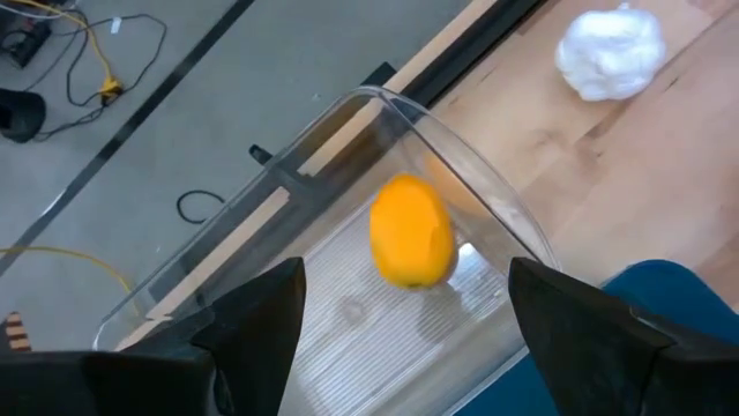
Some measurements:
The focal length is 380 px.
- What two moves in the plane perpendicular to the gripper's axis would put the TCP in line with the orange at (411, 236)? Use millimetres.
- Right: 13 millimetres and down: 36 millimetres.
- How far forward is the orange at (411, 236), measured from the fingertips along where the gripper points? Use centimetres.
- 11.2 centimetres.
